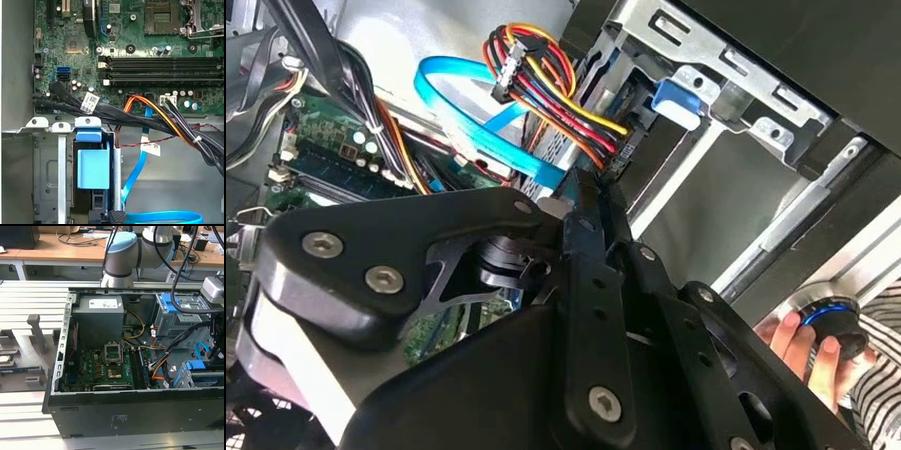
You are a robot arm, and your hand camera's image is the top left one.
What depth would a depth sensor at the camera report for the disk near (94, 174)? It's about 16.0 cm away.
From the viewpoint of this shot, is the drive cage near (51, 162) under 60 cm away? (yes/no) Yes
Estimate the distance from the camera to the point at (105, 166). Depth: 16.2 cm.
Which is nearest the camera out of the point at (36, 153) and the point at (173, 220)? That would be the point at (173, 220).
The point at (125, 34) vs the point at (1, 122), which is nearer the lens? It looks like the point at (1, 122) is nearer.
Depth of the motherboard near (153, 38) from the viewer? Somewhere near 31.2 cm.
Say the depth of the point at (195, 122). Looks like 31.3 cm.
